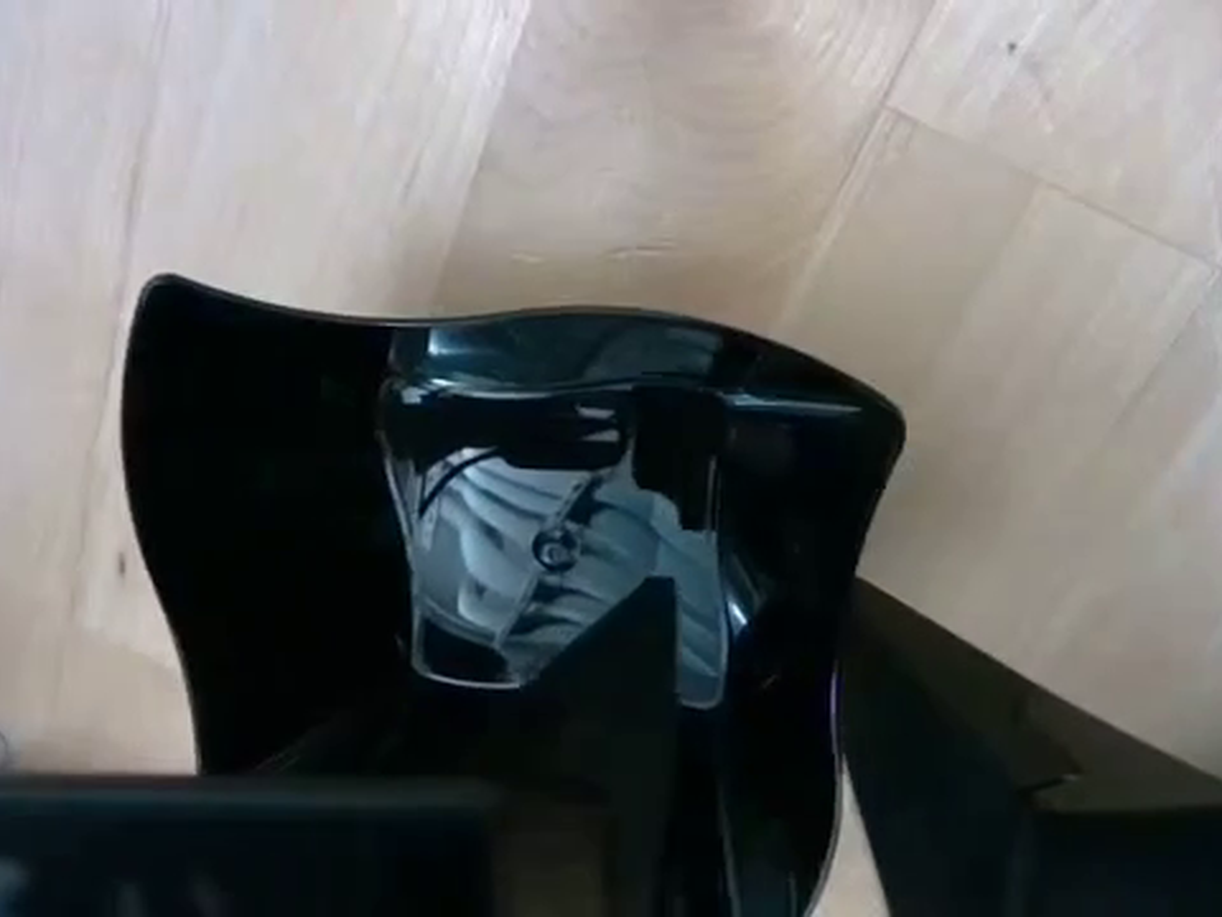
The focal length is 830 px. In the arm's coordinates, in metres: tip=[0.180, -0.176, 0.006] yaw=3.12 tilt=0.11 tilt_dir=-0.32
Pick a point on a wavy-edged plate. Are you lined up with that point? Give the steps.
Wavy-edged plate: pixel (518, 561)
Going straight down, the gripper lands at: (724, 611)
Offset right in the picture: about -0.026 m
Offset up in the picture: about 0.007 m
Picture right, in the arm's axes = (cos(yaw), sin(yaw)) = (cos(3.12), sin(3.12)) = (-1.000, 0.022)
Picture up, in the arm's axes = (-sin(yaw), cos(yaw)) = (-0.022, -1.000)
Move = offset right * picture right + offset up * picture up = -0.026 * (-1.000, 0.022) + 0.007 * (-0.022, -1.000) = (0.026, -0.008) m
Target = tip + move = (0.180, -0.176) + (0.026, -0.008) = (0.206, -0.184) m
Distance to move = sqrt(0.026^2 + (-0.008)^2) = 0.027 m
Lined up (within 0.02 m)? 0.027 >= 0.02, so no
